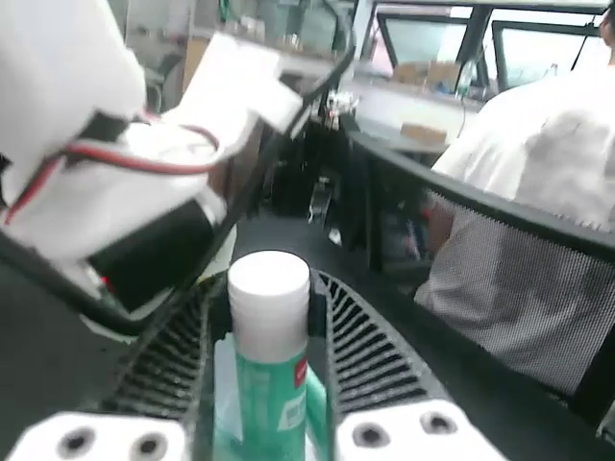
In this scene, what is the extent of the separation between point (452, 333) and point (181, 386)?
54.4cm

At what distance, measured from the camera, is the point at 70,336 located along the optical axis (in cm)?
41.0

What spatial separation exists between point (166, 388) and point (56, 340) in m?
0.379

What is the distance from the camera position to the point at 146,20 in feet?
7.189

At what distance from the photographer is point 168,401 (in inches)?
3.30

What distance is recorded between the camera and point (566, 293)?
560 millimetres

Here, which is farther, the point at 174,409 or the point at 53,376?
the point at 53,376

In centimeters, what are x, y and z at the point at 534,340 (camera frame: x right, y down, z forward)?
(31.2, 15.5, 58.7)

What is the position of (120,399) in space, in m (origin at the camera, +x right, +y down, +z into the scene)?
(-0.034, 0.033, 0.082)

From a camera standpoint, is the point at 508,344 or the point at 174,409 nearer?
the point at 174,409

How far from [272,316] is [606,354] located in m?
0.552

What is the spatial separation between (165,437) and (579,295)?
1.998 feet

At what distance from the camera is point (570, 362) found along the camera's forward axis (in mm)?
569

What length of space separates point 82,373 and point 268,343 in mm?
320

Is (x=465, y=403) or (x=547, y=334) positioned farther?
(x=547, y=334)

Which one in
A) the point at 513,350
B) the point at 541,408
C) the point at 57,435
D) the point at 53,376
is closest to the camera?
the point at 57,435

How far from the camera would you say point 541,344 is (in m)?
0.587

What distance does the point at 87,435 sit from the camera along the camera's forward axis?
0.073 meters

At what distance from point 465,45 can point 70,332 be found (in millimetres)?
2325

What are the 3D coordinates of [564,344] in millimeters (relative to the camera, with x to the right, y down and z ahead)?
(342, 156, 570)

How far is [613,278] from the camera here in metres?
0.518

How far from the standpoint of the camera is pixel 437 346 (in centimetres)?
53.5

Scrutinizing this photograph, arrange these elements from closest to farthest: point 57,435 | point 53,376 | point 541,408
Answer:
point 57,435 → point 53,376 → point 541,408
